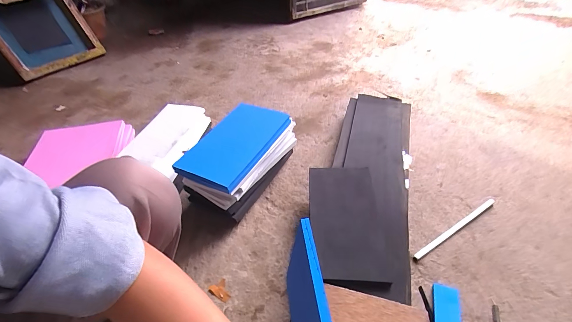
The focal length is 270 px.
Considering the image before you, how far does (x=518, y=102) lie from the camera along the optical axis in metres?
1.060

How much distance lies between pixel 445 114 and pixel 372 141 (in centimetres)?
40.2

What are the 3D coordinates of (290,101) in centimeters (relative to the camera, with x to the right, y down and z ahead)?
(1.7, -24.1, 109.8)

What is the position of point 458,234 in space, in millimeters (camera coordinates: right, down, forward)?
(405, 172, 639)

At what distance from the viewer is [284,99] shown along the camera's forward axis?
110.1cm

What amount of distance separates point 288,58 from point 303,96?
36.9 centimetres

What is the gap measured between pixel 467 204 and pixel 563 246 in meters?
0.200

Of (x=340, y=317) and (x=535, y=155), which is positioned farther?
(x=535, y=155)

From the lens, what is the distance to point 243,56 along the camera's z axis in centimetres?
140.8

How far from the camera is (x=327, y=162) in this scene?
817 millimetres

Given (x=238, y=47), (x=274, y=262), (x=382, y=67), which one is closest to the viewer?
(x=274, y=262)

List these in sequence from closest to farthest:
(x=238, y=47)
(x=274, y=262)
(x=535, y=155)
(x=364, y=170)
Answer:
(x=274, y=262) < (x=364, y=170) < (x=535, y=155) < (x=238, y=47)

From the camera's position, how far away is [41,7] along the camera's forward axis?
1.265 meters

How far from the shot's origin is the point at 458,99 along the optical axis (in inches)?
42.34

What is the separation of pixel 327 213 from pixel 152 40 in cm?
147.6

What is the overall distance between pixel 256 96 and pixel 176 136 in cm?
44.7

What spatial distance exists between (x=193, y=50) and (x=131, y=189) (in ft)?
4.472

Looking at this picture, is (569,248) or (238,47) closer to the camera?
(569,248)

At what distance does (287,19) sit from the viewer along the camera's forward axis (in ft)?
5.994

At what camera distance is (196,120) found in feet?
2.642

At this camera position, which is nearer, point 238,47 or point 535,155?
point 535,155

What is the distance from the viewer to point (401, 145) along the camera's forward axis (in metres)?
0.798

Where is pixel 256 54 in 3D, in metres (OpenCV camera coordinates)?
(-0.153, -0.548, 1.399)
